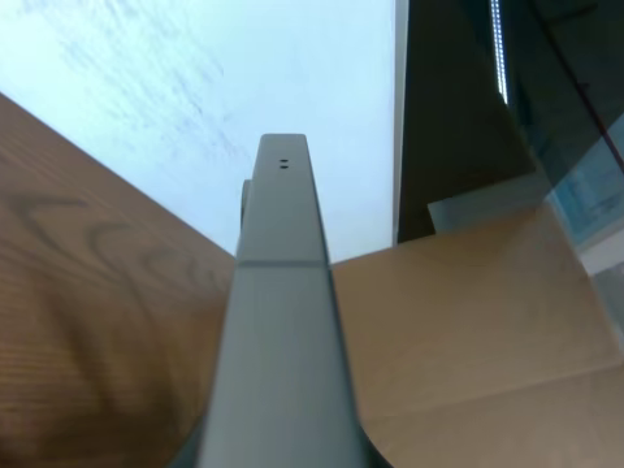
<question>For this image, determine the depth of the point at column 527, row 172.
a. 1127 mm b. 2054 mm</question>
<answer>a</answer>
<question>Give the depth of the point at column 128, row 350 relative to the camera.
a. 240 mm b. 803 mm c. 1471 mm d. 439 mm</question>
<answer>d</answer>
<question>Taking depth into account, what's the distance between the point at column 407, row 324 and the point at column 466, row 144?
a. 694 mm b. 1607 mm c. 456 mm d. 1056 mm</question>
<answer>c</answer>
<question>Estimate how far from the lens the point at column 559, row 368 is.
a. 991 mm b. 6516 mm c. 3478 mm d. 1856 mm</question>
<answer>a</answer>
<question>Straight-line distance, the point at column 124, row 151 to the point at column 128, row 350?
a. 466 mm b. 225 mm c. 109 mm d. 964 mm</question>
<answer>b</answer>
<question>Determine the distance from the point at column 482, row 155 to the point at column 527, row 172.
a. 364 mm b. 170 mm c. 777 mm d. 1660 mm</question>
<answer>b</answer>
